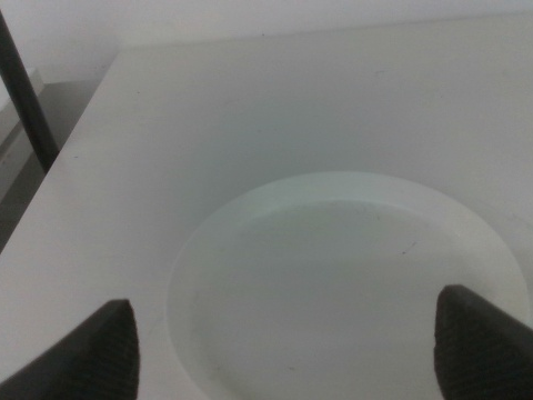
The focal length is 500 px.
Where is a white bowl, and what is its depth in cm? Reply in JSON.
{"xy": [350, 277], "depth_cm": 28.7}
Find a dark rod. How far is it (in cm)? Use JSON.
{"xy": [13, 77], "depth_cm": 38.7}
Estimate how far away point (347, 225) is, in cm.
32.3
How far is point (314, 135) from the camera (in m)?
0.422
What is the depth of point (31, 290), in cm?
31.0
